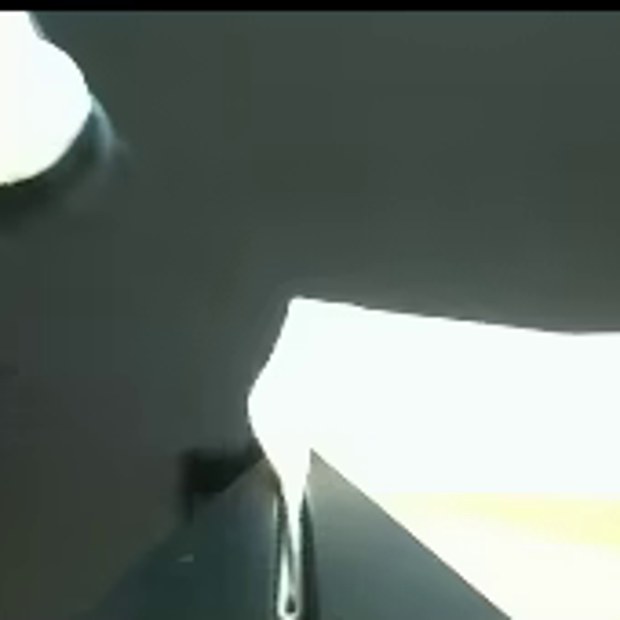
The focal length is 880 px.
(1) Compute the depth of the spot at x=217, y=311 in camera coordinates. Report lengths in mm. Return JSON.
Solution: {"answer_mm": 307}
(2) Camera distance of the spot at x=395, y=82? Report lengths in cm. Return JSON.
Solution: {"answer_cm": 31.2}
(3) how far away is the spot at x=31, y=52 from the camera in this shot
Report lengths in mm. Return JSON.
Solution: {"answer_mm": 299}
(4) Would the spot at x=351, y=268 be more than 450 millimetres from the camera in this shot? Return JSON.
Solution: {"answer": false}
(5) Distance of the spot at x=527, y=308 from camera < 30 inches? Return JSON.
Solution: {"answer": true}
